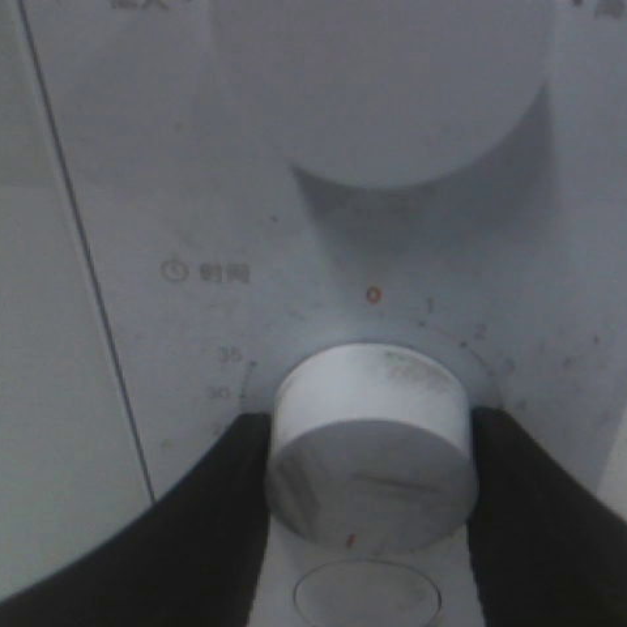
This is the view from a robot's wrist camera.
Benchmarked against the round button, is the white timer knob farther or closer from the viewer's standpoint?

closer

Quick one: in the image, is the white timer knob down or up from the round button?

up

